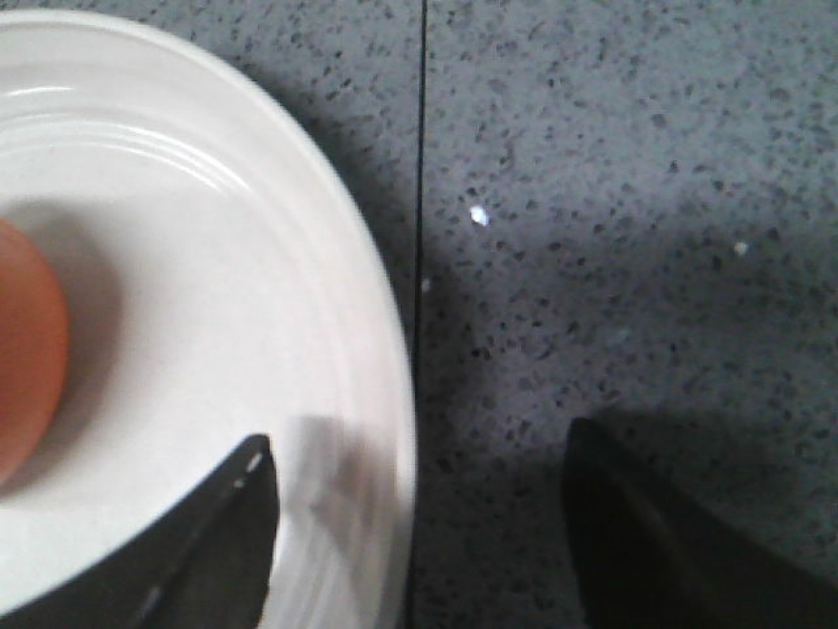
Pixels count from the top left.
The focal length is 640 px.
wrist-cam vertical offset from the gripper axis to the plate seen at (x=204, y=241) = 3.2 centimetres up
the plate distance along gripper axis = 4.1 centimetres
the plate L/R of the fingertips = left
